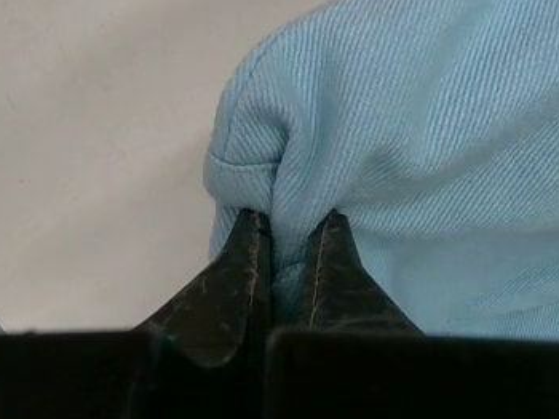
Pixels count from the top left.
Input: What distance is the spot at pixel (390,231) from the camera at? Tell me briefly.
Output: 14.9 centimeters from the camera.
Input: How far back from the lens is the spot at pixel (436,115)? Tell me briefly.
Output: The spot at pixel (436,115) sits about 13.4 centimeters away.
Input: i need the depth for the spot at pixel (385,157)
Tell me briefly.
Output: The camera is 13.2 centimeters from the spot at pixel (385,157).
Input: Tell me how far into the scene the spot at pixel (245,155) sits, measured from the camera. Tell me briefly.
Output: I'd estimate 13.4 centimeters.
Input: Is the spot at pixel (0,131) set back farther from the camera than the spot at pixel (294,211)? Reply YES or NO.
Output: YES
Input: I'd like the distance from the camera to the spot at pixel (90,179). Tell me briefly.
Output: It's about 28.7 centimeters away.
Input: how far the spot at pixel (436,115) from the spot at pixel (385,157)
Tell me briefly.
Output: Looks like 1.5 centimeters.
